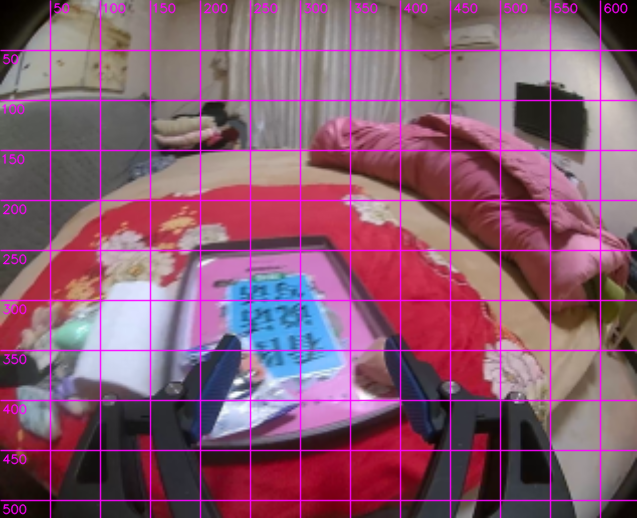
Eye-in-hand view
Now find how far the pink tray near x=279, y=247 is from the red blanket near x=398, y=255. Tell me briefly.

Approximately 8.3 inches.

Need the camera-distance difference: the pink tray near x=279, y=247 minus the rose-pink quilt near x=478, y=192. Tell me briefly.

-3.5 inches, approximately.

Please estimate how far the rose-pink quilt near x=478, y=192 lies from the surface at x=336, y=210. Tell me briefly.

About 14.7 inches apart.

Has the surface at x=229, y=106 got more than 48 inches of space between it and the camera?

yes

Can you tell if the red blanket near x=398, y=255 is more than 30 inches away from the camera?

no

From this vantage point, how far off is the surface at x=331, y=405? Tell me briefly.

Close to 7.8 inches.

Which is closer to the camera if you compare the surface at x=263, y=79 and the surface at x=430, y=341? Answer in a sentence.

The surface at x=430, y=341 sits closer.

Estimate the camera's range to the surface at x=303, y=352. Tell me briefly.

Maybe 9.7 inches.

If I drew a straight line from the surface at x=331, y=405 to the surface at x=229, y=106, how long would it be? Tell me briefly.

Close to 111.3 inches.

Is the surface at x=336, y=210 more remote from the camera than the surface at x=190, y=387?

yes

